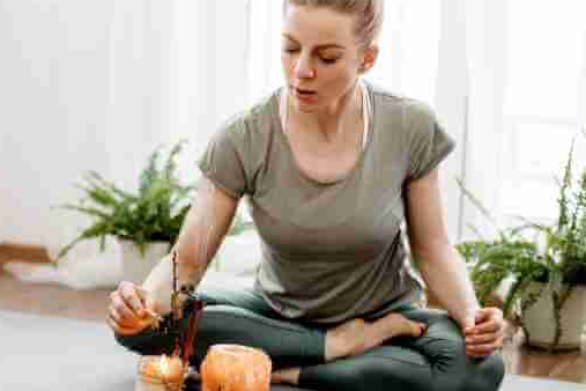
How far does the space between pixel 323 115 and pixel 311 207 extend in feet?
0.57

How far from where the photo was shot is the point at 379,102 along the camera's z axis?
8.31 ft

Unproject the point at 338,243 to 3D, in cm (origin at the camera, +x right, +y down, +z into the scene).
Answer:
(8, 9, 246)

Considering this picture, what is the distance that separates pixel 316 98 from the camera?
234cm

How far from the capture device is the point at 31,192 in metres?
3.96

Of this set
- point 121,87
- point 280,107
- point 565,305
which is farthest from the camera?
point 121,87

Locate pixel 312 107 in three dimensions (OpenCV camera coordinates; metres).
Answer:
(0.03, -0.15, 2.35)

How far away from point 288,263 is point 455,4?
1.20 meters

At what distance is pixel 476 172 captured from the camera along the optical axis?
137 inches

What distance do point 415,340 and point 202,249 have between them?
45 cm

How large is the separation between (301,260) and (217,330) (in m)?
0.20

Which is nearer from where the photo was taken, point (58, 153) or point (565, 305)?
point (565, 305)

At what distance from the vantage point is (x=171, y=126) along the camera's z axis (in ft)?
12.5

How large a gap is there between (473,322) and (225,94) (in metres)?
1.54

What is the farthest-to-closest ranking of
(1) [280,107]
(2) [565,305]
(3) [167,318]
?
(2) [565,305] > (1) [280,107] > (3) [167,318]

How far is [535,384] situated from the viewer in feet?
9.08

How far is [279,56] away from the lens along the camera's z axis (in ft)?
12.3

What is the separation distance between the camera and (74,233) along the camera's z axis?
388cm

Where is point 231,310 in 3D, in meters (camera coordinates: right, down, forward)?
(-0.12, 0.22, 2.55)

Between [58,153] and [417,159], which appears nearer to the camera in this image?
[417,159]

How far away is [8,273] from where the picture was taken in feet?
12.6

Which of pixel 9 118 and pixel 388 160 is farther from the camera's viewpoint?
pixel 9 118

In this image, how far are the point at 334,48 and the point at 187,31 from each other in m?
1.54
